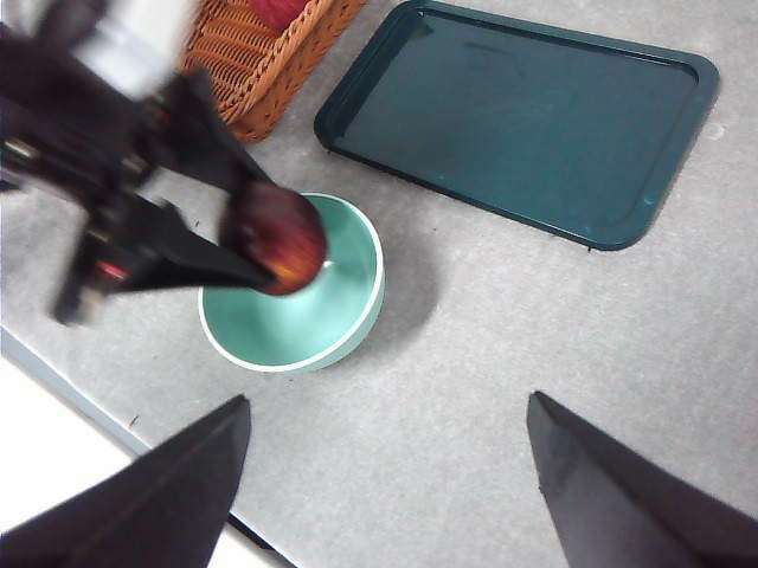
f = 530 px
**What's the left/right, up/down, in/out move that gets the jaws onto the dark green tray at (557, 129)? Answer in a sentence.**
Go 12.0 centimetres right, 3.6 centimetres up and 29.2 centimetres forward.

**Please report the left/right offset of the bowl at (303, 330) from the gripper. Answer in a sentence.**
My estimate is 5.9 centimetres left.

**How much more forward travel do the fingers need to be level with the bowl at (303, 330)? Tell me briefly.**
Around 22.6 centimetres to go.

